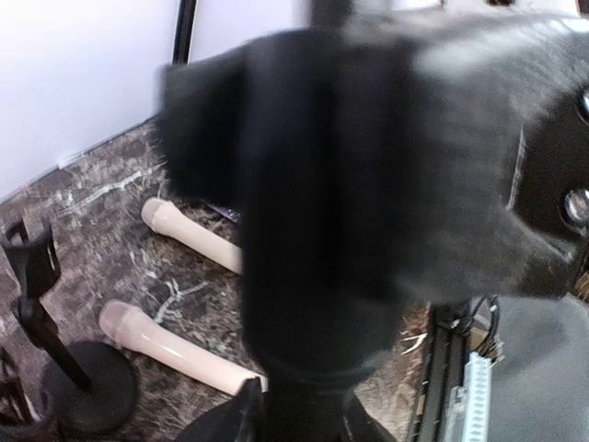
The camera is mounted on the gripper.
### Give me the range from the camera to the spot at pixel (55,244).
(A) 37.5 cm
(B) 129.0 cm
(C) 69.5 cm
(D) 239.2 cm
A

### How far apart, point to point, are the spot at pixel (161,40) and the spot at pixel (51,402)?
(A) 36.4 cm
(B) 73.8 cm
B

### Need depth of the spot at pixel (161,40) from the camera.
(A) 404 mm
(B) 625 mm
B

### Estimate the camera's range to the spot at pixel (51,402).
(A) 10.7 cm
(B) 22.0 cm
B

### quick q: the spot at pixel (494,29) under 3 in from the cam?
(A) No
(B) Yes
B

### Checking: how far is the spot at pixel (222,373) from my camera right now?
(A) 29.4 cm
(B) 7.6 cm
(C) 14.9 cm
A

